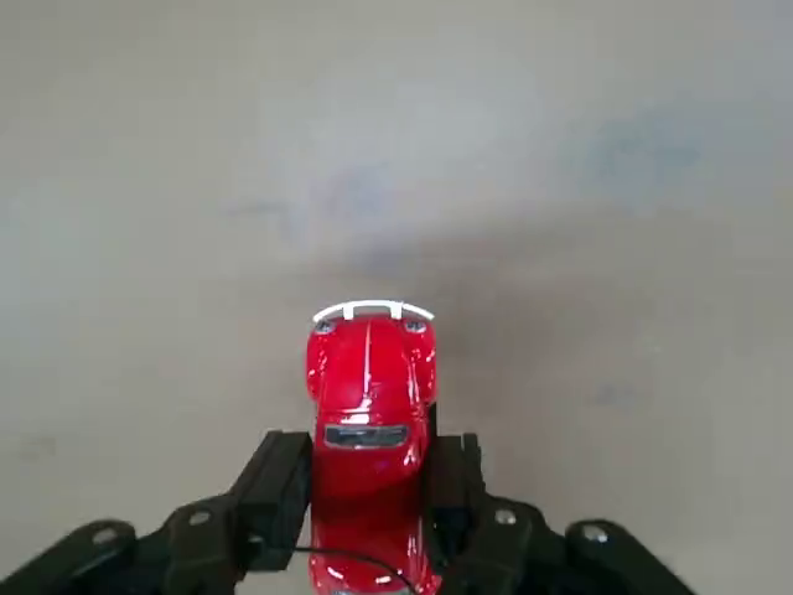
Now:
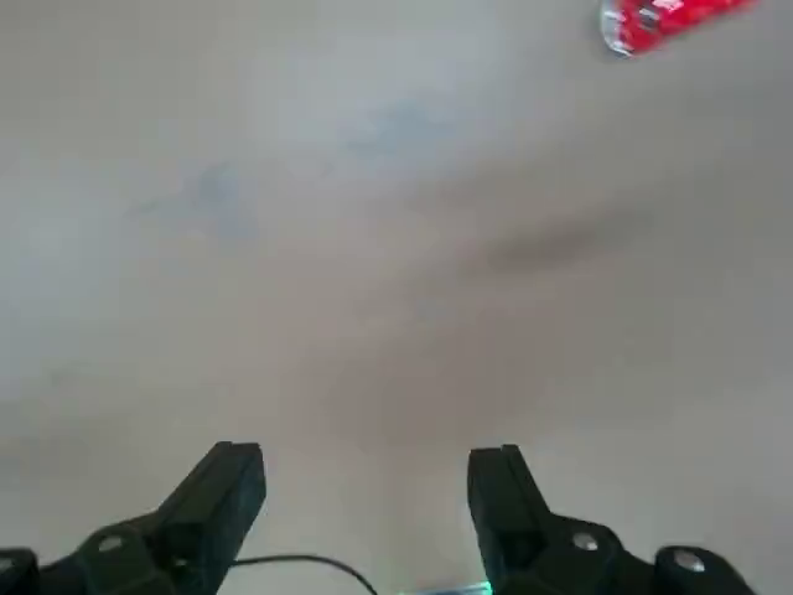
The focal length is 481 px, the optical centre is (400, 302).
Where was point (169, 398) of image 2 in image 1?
[213, 485]
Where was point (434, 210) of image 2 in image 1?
[652, 254]
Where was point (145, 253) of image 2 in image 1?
[231, 274]
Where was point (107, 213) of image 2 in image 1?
[187, 213]
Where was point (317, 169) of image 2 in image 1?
[510, 184]
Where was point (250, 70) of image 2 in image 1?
[448, 44]
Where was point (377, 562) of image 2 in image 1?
out of view
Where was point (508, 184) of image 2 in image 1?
[752, 230]
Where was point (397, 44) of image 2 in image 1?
[649, 39]
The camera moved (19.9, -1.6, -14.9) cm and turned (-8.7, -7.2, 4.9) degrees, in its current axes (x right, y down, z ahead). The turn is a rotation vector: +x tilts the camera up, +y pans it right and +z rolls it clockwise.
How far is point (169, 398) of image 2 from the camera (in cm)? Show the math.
Match in image 1: (213, 485)
Lens distortion: small
Without the rotation = (213, 485) rotated by (8.7, 7.2, -4.9) degrees = (298, 412)
Parallax in x = 298 - 169 = 129 px
Pixels from centre = 298 - 400 = -102 px
Depth = (focal length · move right - pixels from centre · move ahead) / parallax = (481 · 19.9 - (-102) · (-14.9)) / 129 = (9571.9 - 1519.8) / 129 = 8052.1 / 129 = 62.4 cm
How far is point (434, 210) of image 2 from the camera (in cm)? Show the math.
Match in image 1: (652, 254)
Lens distortion: small
Without the rotation = (652, 254) rotated by (8.7, 7.2, -4.9) degrees = (736, 145)
Parallax in x = 736 - 434 = 302 px
Pixels from centre = 736 - 400 = 336 px
Depth = (focal length · move right - pixels from centre · move ahead) / parallax = (481 · 19.9 - 336 · (-14.9)) / 302 = (9571.9 - (-5006.4)) / 302 = 14578.3 / 302 = 48.3 cm
